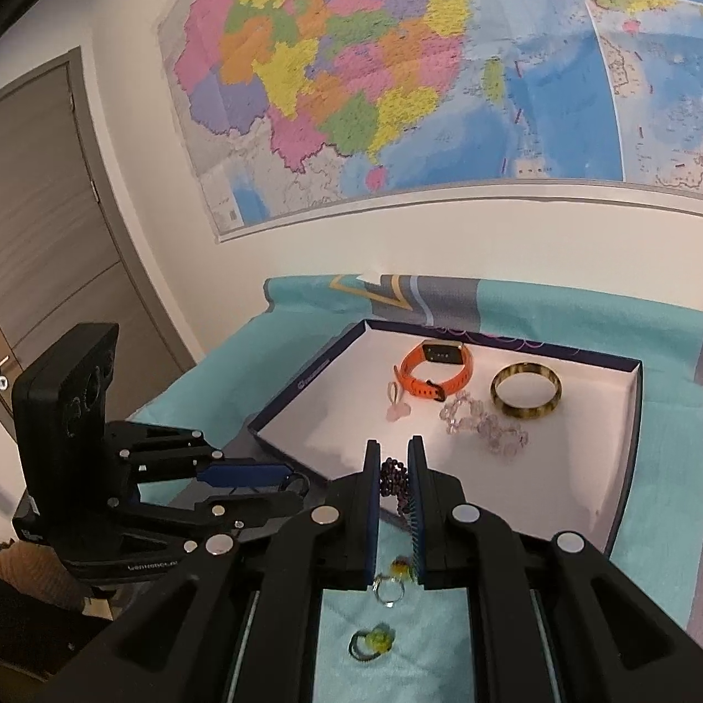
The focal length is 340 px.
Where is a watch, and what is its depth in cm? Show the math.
Position in the image: (431, 351)
Edges: (409, 393), (465, 346)
Size in the image = √((465 - 409)² + (393 - 346)²) = 73 px
Real size ≈ 6.9 cm
Distance from the camera = focal length × real size / size in the image = 340 × 6.9 / 73 = 32.1 cm
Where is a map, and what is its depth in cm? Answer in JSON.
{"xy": [313, 96], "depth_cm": 32.5}
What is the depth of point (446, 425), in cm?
27.1
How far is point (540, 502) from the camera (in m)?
0.195
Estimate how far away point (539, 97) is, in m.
0.208
